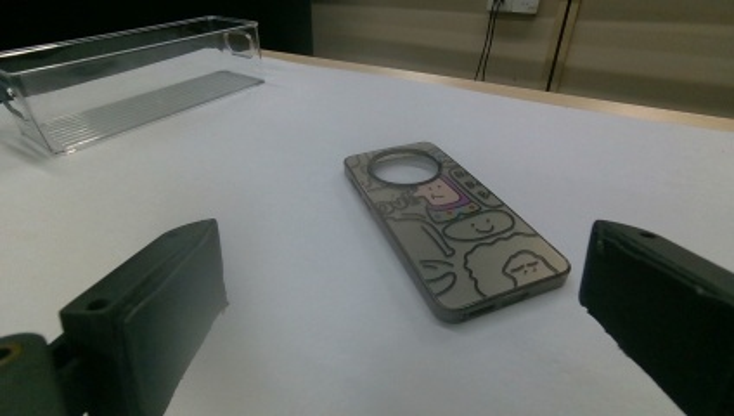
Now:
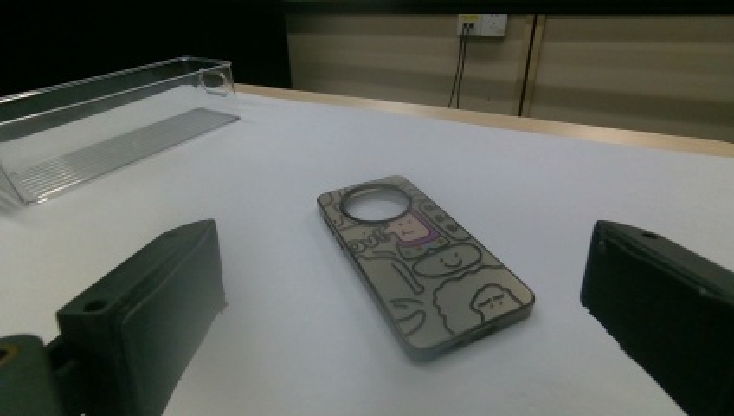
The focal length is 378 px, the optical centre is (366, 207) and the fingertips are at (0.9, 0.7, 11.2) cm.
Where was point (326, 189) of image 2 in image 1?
[353, 152]
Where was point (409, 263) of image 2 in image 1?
[439, 226]
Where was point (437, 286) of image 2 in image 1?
[468, 250]
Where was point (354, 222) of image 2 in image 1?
[381, 184]
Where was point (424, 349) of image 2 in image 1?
[455, 310]
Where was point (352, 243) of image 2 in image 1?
[380, 204]
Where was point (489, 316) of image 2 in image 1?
[522, 281]
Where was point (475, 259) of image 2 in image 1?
[507, 225]
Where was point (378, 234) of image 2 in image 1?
[407, 197]
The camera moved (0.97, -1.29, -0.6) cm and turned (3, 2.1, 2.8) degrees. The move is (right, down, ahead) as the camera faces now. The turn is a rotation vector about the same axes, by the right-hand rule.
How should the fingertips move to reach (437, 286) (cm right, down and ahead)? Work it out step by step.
Match in image 1: (468, 250)
Lens distortion: small
Corrected for the turn = (468, 250) rotated by (-3, -2.1, -2.8) degrees = (456, 265)
Disparity in y = 265 - 286 = -21 px
Pixels from centre = 265 - 207 = 58 px
Depth = (focal length × move down - pixels from centre × move ahead) / disparity = (378 × (-1.29) - 58 × (-0.6)) / (-21) = (-487.62 - (-34.8)) / (-21) = -452.82 / (-21) = 21.6 cm
Right of the camera = (x - centre x) × depth / focal length = (437 - 366) × 21.6 / 378 = 4.1 cm
Down from the camera = (y - centre y) × depth / focal length = (286 - 207) × 21.6 / 378 = 4.5 cm
From the fingertips = (right, down, depth) - fingertips = (4.1, 4.5, 21.6) - (0.9, 0.7, 11.2) = (3.2, 3.8, 10.4) cm
Between the fingers? no
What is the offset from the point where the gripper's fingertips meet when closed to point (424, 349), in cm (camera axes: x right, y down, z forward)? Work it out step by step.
Match in image 1: (455, 310)
Lens distortion: small
Corrected for the turn = (455, 310) rotated by (-3, -2.1, -2.8) degrees = (447, 326)
Disparity in x = 447 - 424 = 23 px
Pixels from centre = 447 - 366 = 81 px
Depth = (focal length × move right - pixels from centre × move ahead) / disparity = (378 × 0.97 - 81 × (-0.6)) / 23 = (366.66 - (-48.6)) / 23 = 415.26 / 23 = 18.1 cm
Right of the camera = (x - centre x) × depth / focal length = (424 - 366) × 18.1 / 378 = 2.8 cm
Down from the camera = (y - centre y) × depth / focal length = (349 - 207) × 18.1 / 378 = 6.8 cm
From the fingertips = (right, down, depth) - fingertips = (2.8, 6.8, 18.1) - (0.9, 0.7, 11.2) = (1.9, 6.1, 6.9) cm
Between the fingers? no
